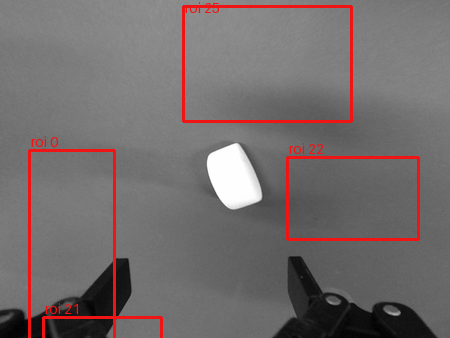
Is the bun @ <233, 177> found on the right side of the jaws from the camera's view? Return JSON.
{"answer": true}

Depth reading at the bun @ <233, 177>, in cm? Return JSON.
{"answer_cm": 25.2}

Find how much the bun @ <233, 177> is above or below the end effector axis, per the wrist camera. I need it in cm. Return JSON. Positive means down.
{"down_cm": -5.0}

